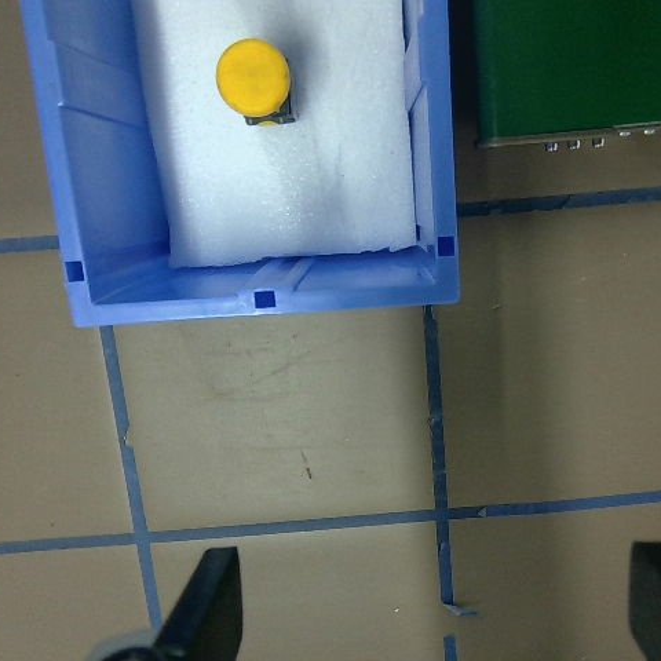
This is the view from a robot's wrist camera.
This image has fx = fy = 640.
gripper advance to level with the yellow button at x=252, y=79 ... 192 millimetres
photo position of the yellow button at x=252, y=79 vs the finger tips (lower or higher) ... Higher
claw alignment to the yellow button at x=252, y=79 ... Left: 81 millimetres, up: 169 millimetres
